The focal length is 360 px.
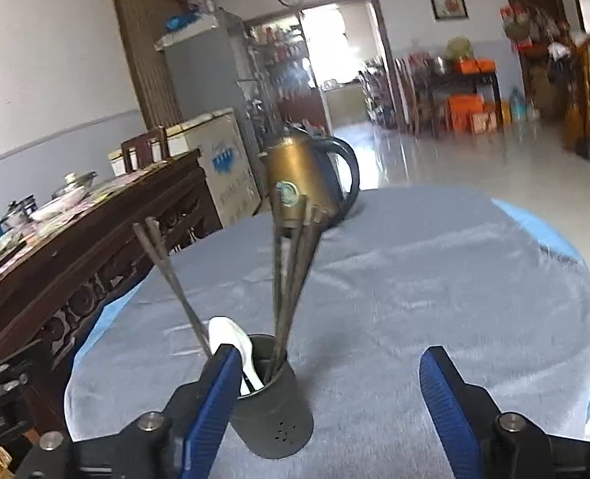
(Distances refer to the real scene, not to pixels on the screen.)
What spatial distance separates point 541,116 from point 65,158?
16.894ft

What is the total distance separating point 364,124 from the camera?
16.369 feet

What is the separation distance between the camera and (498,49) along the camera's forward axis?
3.84 metres

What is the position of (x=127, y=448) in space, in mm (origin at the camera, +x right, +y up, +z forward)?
(-41, -49, 69)

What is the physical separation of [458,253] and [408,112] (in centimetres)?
436.2

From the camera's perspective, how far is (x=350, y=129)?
16.443 ft

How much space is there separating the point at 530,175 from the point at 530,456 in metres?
2.85

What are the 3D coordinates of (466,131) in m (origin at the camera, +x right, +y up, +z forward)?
(2.050, 1.343, 3.905)

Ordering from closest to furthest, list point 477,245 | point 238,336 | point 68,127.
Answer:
point 238,336 < point 477,245 < point 68,127

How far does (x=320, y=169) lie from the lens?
0.73 meters

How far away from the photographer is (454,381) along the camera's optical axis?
3.66 inches

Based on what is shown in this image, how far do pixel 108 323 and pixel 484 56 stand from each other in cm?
510.4

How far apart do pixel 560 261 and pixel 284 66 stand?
4.73m

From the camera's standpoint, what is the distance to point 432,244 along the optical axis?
1.929 ft

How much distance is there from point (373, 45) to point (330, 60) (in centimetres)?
64.7

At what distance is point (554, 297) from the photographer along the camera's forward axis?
37.4cm

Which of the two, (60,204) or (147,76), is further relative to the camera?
(147,76)

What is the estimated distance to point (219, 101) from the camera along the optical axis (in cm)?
301.2

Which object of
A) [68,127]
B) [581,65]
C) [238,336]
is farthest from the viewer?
[581,65]

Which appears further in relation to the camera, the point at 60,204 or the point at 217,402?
the point at 60,204

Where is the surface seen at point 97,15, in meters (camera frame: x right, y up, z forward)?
(-1.495, 1.655, 1.999)

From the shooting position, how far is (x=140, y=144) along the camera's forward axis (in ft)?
5.39

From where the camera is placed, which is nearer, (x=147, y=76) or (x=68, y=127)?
(x=68, y=127)
